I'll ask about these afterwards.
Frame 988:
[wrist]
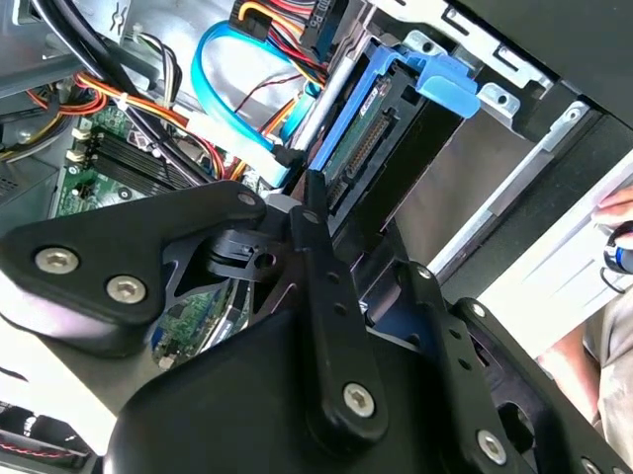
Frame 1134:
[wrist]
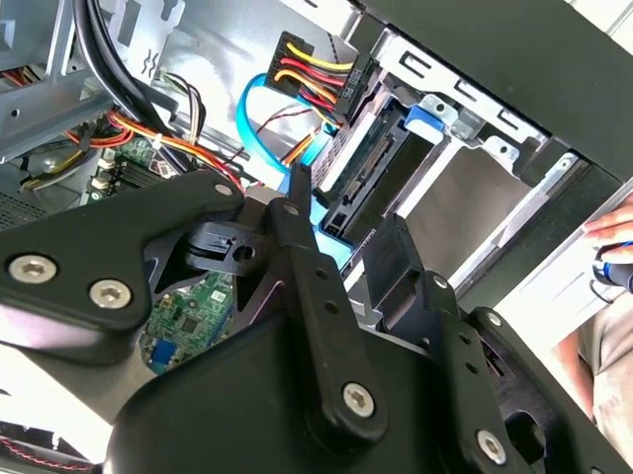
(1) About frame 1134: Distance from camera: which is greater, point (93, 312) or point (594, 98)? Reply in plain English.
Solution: It's point (594, 98).
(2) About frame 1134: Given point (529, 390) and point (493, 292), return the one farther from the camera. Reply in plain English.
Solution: It would be point (493, 292).
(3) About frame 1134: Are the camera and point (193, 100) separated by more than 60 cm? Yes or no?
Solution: no
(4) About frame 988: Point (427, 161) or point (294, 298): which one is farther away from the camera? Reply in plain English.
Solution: Point (427, 161) is deeper.
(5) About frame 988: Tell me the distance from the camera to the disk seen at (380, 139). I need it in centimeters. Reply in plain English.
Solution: Somewhere near 13.6 cm.
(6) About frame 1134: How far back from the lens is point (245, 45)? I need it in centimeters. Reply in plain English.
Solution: It's roughly 29.7 cm from the lens.
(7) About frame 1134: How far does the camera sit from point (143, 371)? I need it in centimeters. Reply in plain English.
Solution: Depth: 6.7 cm.
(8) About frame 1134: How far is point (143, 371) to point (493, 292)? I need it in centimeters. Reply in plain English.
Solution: Best guess: 17.4 cm.
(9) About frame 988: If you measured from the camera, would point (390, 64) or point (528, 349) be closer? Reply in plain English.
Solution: Going with point (390, 64).
